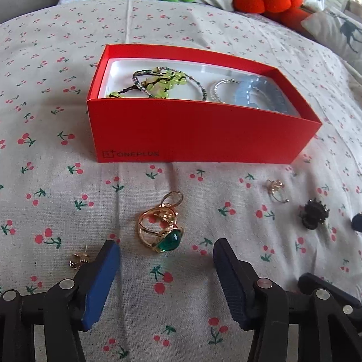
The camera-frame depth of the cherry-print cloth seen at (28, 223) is 10.5cm.
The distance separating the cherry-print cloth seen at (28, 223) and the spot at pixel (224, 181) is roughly 14.4cm.
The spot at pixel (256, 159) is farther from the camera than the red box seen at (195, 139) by 2.9cm.
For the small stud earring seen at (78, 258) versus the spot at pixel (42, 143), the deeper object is the spot at pixel (42, 143).
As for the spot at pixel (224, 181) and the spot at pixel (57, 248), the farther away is the spot at pixel (224, 181).
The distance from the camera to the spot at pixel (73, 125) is 15.3cm.
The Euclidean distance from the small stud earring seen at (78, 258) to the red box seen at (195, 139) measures 10.7cm.
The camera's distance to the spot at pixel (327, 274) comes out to 11.9cm.
